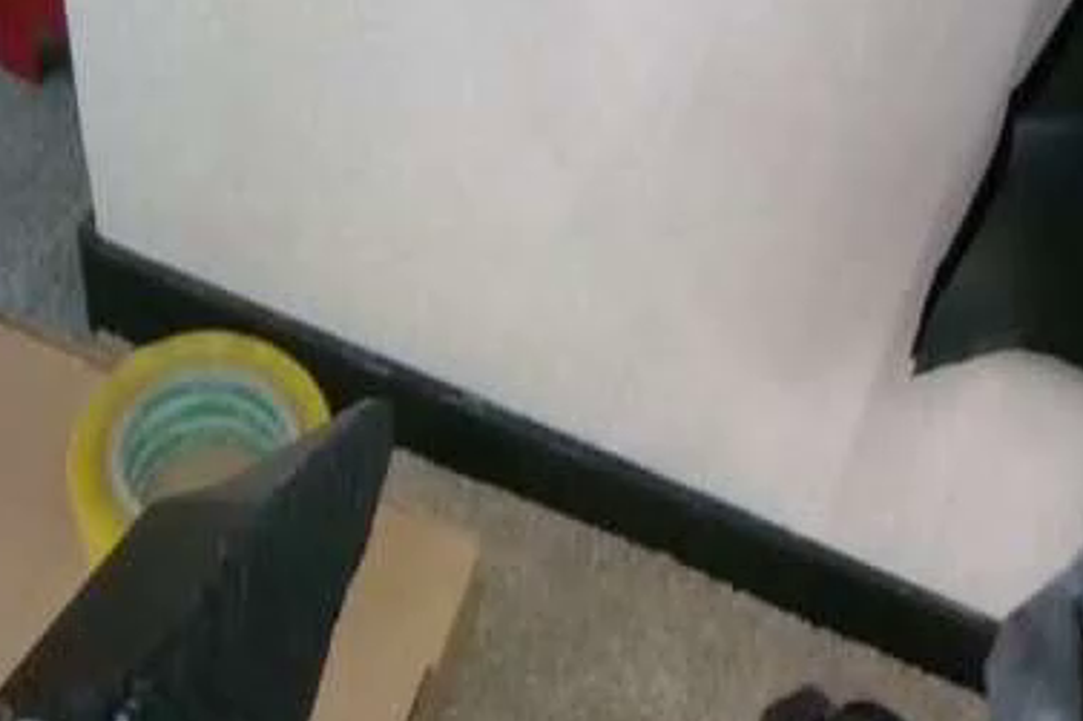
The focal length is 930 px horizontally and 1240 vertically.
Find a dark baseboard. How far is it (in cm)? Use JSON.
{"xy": [142, 300], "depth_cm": 56.9}
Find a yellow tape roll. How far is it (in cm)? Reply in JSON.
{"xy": [199, 400], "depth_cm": 46.8}
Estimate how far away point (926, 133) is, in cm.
44.8
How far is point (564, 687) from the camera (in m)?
0.565
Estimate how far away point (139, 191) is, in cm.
53.3
